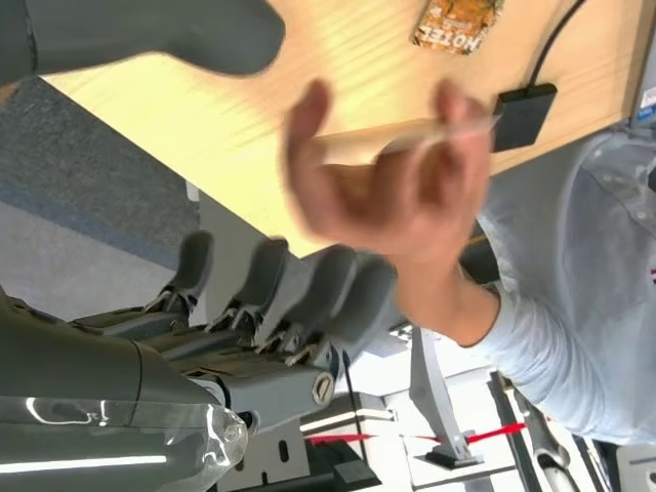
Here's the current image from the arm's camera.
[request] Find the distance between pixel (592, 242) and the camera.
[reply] about 59.1cm
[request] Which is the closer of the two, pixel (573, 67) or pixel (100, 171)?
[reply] pixel (573, 67)
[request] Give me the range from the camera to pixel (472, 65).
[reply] about 35.1cm
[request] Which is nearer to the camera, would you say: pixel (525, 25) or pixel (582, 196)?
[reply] pixel (525, 25)
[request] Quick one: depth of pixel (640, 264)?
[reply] about 55.3cm
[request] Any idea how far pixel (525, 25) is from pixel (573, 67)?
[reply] about 7.9cm
